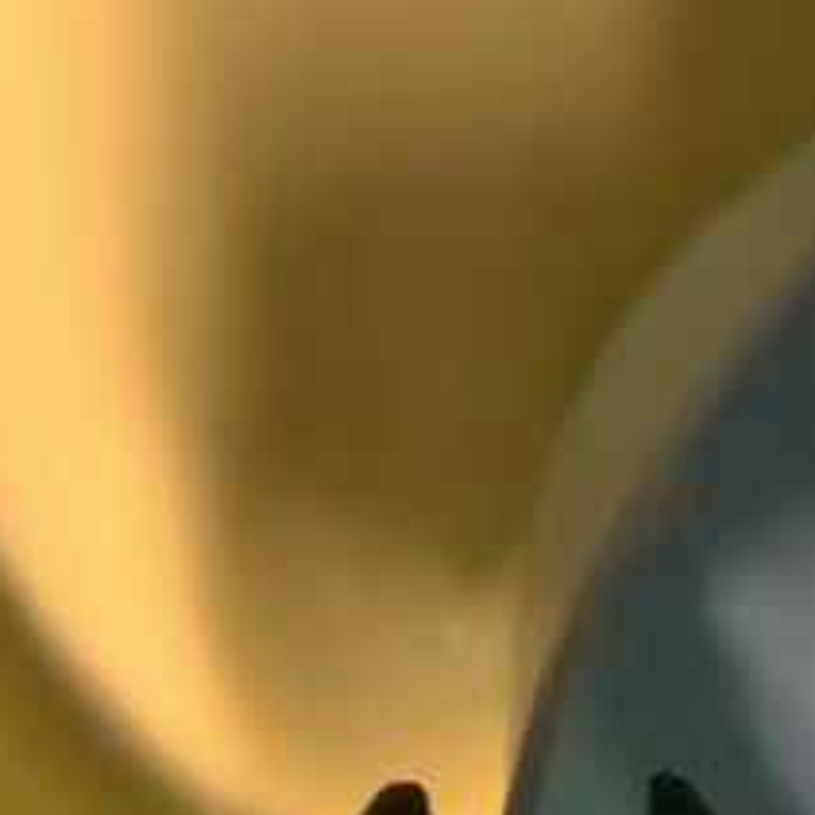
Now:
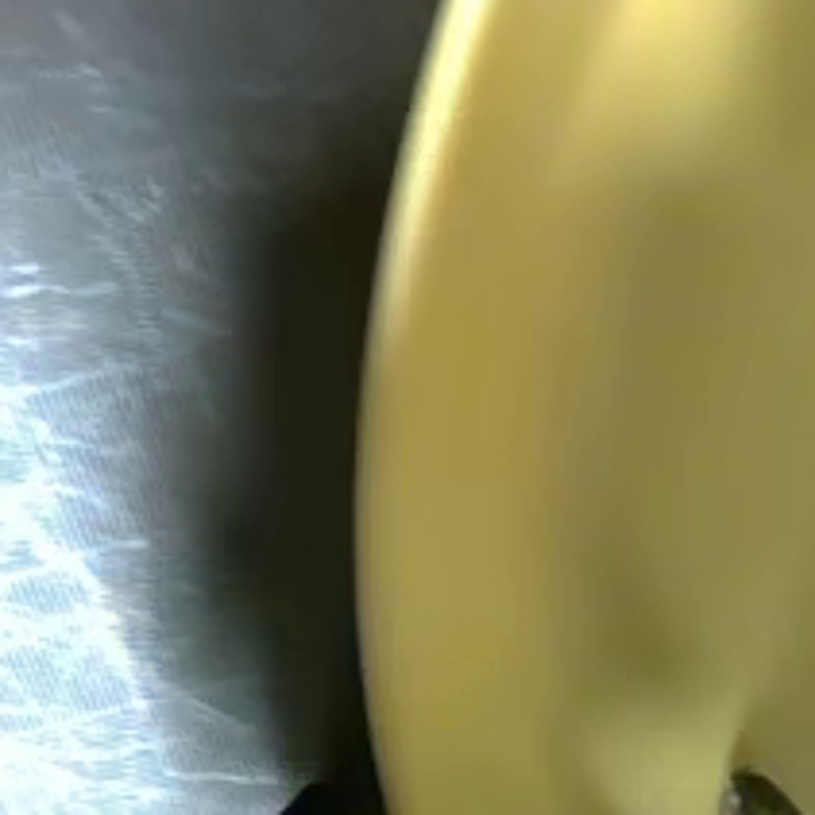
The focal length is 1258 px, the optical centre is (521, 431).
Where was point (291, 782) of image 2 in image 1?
on the gripper
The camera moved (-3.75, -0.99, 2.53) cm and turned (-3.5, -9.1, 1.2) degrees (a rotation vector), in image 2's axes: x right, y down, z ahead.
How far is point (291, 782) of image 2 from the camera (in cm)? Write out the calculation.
Same point in image 1: it moves with the camera, so can't triangulate
Depth ≈ 9.7 cm
